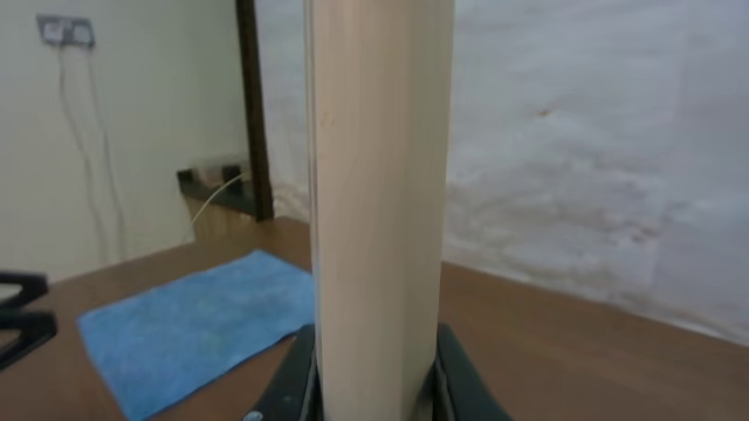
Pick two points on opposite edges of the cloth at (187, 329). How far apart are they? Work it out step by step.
True size ≈ 31.0 cm
Edge pixels: (100, 373), (305, 271)
Size in the image = √((305 − 100)² + (373 − 271)²) = 229 px
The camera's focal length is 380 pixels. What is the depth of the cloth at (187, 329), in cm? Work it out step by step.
Distance from the camera = focal length × true size / size in the image = 380 × 31.0 / 229 = 51.4 cm
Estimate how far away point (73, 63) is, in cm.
139.6
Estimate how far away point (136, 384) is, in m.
0.419
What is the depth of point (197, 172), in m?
1.690
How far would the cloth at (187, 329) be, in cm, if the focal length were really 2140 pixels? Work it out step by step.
Distance from the camera = focal length × true size / size in the image = 2140 × 31.0 / 229 = 289.7 cm
